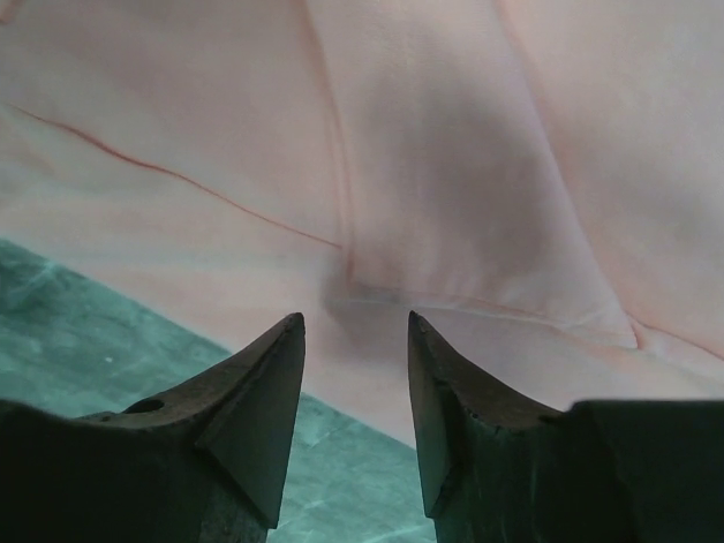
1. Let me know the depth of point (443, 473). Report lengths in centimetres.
~7.8 centimetres
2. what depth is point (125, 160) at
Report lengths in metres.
~0.156 metres
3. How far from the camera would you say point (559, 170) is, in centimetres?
~14.3 centimetres
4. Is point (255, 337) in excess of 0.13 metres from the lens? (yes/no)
yes
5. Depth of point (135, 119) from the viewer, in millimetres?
~152 millimetres
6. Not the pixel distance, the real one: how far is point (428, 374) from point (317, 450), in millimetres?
~129 millimetres
